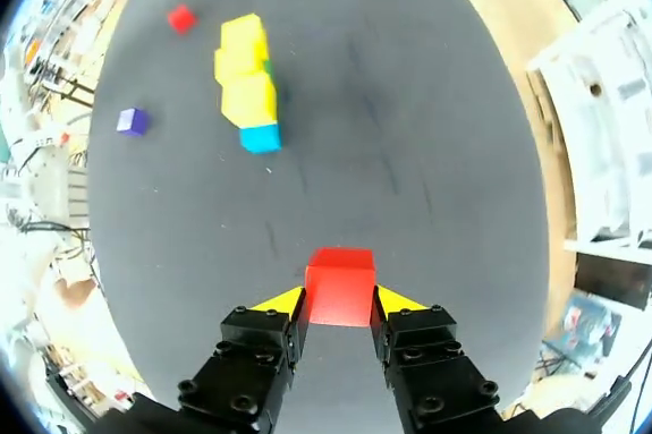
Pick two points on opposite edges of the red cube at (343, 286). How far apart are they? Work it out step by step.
Real size ≈ 2.9 cm
Endpoints: (305, 283), (373, 289)
Size in the image = √((373 − 305)² + (289 − 283)²) = 68 px
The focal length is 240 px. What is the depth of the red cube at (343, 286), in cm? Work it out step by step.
Depth = focal length × real size / size in the image = 240 × 2.9 / 68 = 10.2 cm
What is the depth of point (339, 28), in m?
0.23
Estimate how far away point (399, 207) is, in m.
0.23
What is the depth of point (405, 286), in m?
0.23
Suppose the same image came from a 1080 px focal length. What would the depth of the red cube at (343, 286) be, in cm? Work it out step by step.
Depth = focal length × real size / size in the image = 1080 × 2.9 / 68 = 46.1 cm
